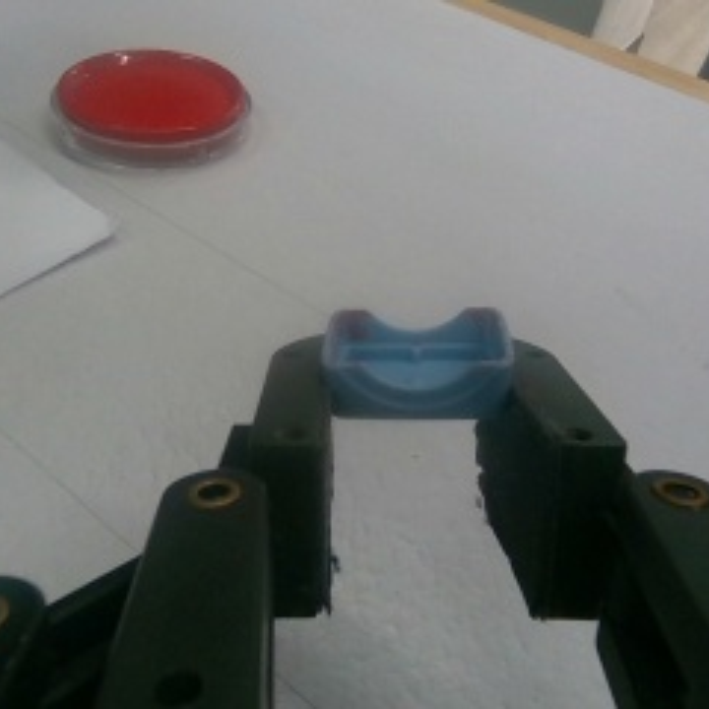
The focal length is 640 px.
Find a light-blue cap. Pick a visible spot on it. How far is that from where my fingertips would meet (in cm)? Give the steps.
Where the fingertips would meet: pixel (401, 391), depth ≈ 11.2 cm
Light-blue cap: pixel (412, 361), depth ≈ 7.9 cm
Ahead = object depth − fingertip depth = 7.9 − 11.2 = -3.3 cm
Right of the fingertips ≈ -0.1 cm
Down from the fingertips ≈ -0.6 cm
Total distance = √(ahead² + right² + down²) = √((-3.3)² + (-0.1)² + (-0.6)²) = 3.4 cm
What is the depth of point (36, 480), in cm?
15.5
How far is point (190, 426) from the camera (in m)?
0.171
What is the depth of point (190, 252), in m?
0.219
